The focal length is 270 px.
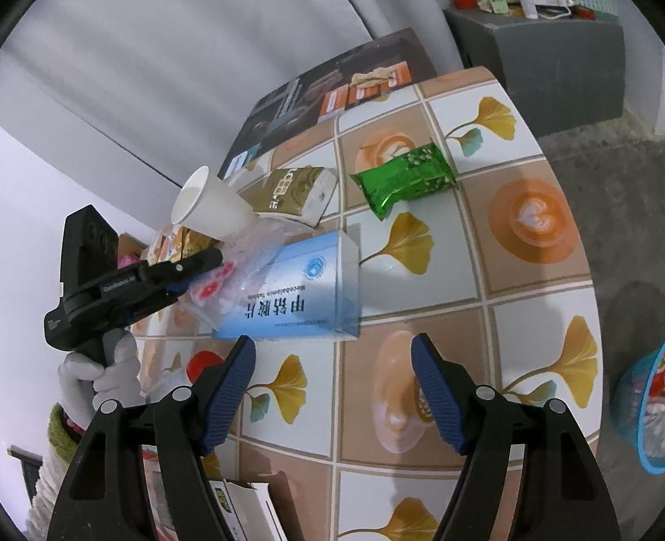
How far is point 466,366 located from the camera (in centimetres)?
13.2

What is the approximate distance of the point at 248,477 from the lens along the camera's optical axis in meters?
0.17

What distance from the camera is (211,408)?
69 mm

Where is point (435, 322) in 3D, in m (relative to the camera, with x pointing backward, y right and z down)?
(-0.154, 0.063, 0.031)

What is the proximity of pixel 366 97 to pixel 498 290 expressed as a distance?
15.85 inches

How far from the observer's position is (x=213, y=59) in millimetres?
647

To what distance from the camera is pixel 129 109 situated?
28.68 inches

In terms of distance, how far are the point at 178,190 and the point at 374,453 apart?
139.3 cm

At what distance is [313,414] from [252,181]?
11.46 inches

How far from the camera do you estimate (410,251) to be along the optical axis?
18.3 cm

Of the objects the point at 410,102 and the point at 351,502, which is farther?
the point at 410,102

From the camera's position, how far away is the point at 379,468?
5.17 inches

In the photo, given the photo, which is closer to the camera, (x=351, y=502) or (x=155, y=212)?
(x=351, y=502)

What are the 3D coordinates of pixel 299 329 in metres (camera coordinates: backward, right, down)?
(-0.176, -0.022, 0.039)

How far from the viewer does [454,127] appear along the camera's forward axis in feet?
0.63

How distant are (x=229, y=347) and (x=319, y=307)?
5.29 inches

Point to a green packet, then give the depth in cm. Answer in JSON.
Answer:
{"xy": [408, 178], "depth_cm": 18.4}

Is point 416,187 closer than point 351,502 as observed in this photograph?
No

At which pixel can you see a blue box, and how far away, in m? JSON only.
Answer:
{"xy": [301, 291], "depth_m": 0.181}
